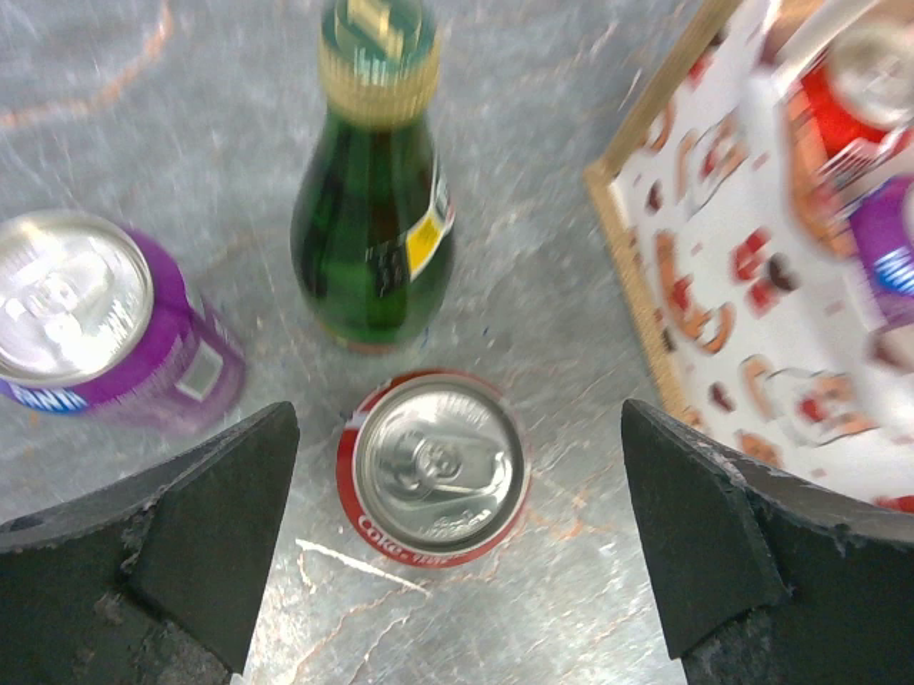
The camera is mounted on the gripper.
The green bottle — how far ahead of the fingertips along the approach axis? -> 5.5 centimetres
how far away is the purple Fanta can at [109, 338] from the camera in this shot -> 16.5 centimetres
Is the red can at [433, 471] less than 7 centimetres away from the gripper tips or not? Answer yes or no. -> yes
Relative to the hand, does the purple Fanta can at [109, 338] fall on the left or right? -> left
Is the target, the green bottle, left or right of where the fingers are? -> left
